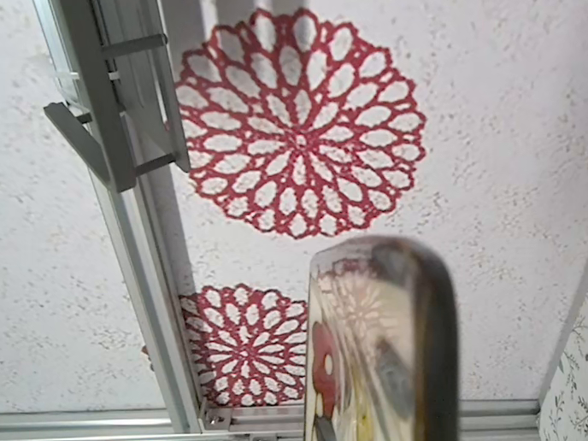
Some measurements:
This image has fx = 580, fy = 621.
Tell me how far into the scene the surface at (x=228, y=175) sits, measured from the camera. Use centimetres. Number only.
52.8
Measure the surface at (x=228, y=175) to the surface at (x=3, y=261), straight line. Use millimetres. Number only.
229
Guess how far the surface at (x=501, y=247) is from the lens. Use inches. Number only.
21.5
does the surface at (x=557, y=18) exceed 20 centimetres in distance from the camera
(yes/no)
yes
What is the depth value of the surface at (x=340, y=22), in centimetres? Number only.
43.1
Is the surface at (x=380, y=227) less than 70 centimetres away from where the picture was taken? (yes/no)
yes
